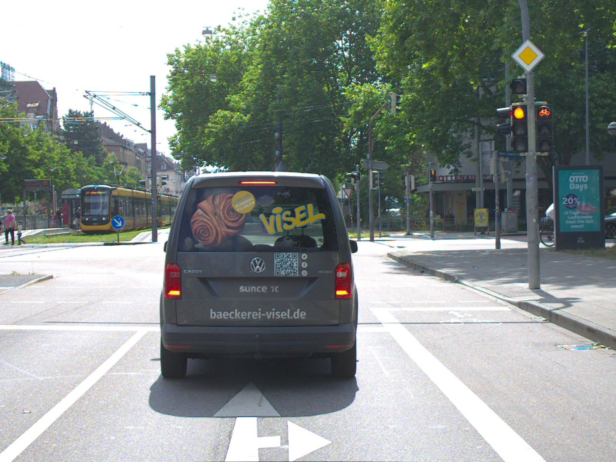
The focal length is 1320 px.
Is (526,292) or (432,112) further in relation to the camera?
(432,112)

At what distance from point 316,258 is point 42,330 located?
19.8ft

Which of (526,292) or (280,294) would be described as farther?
(526,292)

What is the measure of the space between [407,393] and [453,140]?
6664cm

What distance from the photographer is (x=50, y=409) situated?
10.0 m

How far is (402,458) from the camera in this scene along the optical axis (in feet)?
26.5

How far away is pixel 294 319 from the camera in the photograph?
10977 millimetres

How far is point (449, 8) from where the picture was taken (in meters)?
43.0

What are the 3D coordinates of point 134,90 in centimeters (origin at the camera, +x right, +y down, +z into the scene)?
(-828, -667, 6286)

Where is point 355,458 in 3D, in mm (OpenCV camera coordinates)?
(293, 1381, 8064)

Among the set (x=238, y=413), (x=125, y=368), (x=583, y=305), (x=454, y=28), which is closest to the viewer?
(x=238, y=413)

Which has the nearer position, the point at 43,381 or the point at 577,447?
the point at 577,447

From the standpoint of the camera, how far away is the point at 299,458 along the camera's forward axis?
8.07 meters

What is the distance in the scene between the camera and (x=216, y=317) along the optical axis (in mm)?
10975

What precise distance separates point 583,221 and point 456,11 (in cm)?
888

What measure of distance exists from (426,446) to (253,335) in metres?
2.63

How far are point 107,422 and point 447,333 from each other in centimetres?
754

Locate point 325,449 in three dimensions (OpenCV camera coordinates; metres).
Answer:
(0.11, 1.38, 8.39)

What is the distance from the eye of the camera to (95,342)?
48.3 feet

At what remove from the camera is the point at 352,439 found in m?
8.72

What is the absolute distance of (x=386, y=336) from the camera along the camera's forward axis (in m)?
15.7

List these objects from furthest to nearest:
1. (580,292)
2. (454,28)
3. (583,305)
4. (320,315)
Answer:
(454,28), (580,292), (583,305), (320,315)

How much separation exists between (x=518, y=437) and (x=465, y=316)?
31.6 feet
